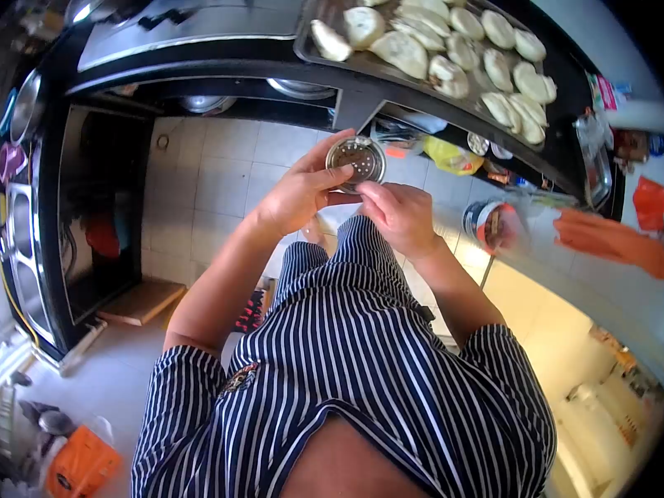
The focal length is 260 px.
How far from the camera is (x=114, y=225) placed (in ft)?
3.31

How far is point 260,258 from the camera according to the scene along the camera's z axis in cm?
31.9

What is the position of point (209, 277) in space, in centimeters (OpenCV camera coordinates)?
(-15.4, 3.6, 29.3)

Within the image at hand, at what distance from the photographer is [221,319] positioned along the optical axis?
0.30 metres

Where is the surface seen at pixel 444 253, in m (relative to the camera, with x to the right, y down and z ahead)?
(0.162, 0.005, 0.343)

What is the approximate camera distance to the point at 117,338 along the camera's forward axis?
0.84 meters

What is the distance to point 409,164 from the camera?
3.997 feet

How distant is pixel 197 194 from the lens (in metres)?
1.22

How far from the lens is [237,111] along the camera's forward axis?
102.7 centimetres

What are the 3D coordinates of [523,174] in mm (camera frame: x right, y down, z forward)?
(927, -361, 924)

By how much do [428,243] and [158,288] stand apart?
1576 millimetres

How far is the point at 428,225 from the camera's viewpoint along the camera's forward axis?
33.8 centimetres

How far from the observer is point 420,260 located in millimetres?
346

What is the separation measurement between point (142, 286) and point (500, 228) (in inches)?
83.77

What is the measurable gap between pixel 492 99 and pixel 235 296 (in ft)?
2.06

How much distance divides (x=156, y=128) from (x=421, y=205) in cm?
144.6

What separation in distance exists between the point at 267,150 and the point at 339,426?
4.066ft
